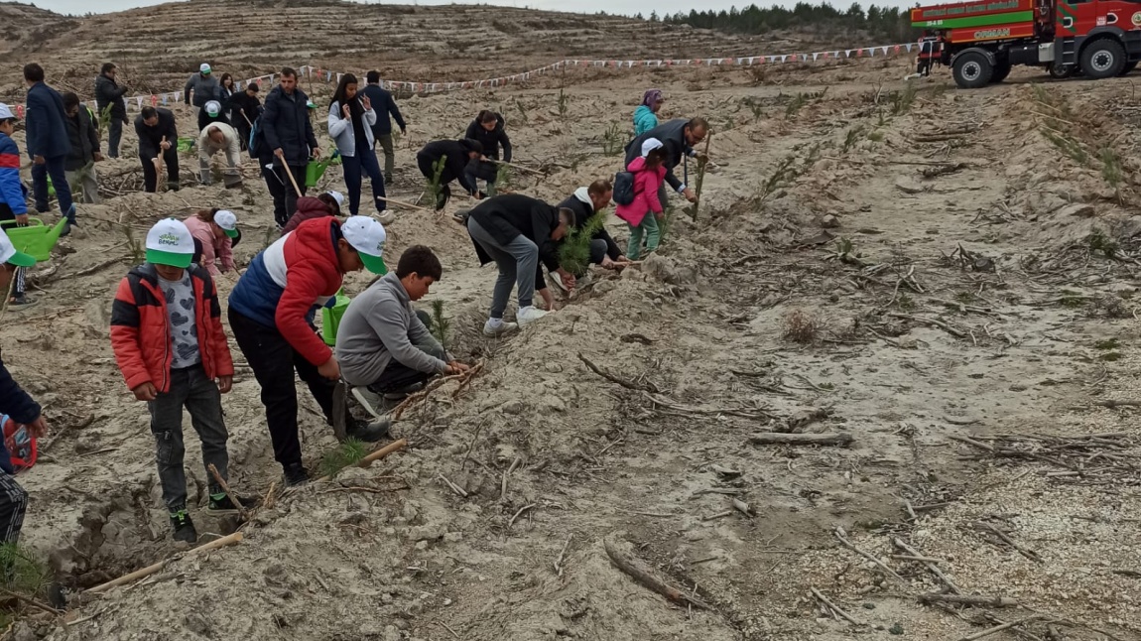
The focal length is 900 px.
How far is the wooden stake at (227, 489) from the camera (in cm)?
441.4
